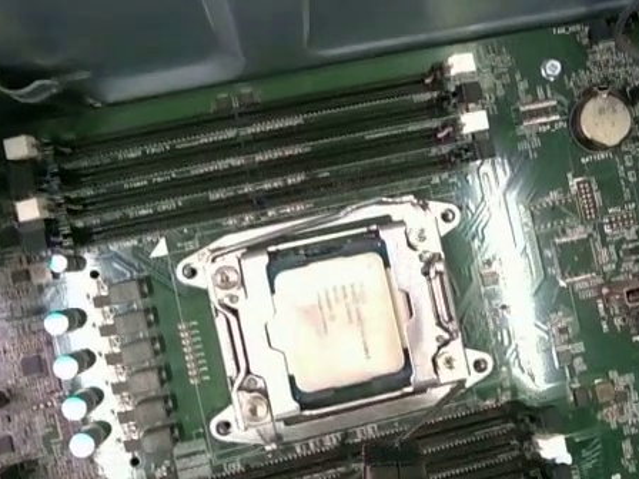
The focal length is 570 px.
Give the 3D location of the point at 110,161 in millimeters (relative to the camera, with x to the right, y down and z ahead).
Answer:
(-72, -27, 201)

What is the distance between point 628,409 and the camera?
0.20m

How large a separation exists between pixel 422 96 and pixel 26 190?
0.14 metres

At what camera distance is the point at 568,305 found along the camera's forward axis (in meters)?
0.20

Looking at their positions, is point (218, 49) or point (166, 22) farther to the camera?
point (218, 49)

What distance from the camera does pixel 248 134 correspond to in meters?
0.20

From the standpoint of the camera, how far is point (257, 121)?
20.2cm

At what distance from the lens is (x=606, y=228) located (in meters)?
0.21

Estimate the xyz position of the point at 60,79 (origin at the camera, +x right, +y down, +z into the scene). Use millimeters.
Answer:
(-82, -51, 185)

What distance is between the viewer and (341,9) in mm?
169

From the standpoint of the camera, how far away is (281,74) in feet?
0.68

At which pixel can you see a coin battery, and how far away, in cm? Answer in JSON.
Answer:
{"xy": [599, 117], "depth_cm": 20.3}

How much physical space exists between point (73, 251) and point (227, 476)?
9.4 centimetres

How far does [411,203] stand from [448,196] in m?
0.01

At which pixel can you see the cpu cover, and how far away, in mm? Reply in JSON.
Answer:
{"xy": [428, 308], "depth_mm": 197}

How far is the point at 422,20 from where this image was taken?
0.619 feet

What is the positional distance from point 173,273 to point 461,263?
0.337 ft

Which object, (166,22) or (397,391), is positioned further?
(397,391)
